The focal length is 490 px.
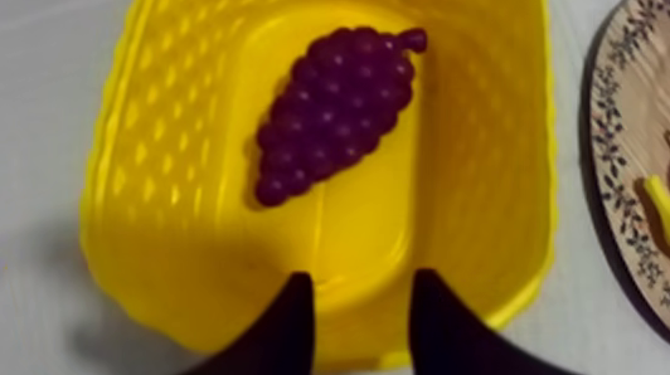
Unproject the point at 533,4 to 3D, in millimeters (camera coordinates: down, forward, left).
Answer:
(-86, 202, -92)

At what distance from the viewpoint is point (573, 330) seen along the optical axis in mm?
274

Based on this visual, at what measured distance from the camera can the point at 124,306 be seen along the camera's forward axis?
0.17 meters

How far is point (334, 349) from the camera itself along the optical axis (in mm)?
180

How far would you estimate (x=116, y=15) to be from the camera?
33.0 cm

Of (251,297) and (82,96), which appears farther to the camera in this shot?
(82,96)

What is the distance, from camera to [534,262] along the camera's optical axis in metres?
0.17

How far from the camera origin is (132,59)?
0.692 ft

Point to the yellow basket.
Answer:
[135,161]

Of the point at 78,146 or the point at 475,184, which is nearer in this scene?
the point at 475,184

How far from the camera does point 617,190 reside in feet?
0.92

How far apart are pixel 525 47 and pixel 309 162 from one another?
0.13 metres

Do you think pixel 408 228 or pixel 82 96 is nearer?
pixel 408 228

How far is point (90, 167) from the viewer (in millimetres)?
192

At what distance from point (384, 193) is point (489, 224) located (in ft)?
0.27

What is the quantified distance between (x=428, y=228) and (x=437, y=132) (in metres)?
0.06

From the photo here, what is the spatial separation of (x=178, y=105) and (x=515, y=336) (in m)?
0.24

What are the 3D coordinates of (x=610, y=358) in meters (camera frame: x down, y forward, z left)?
(0.113, 0.268, -0.180)
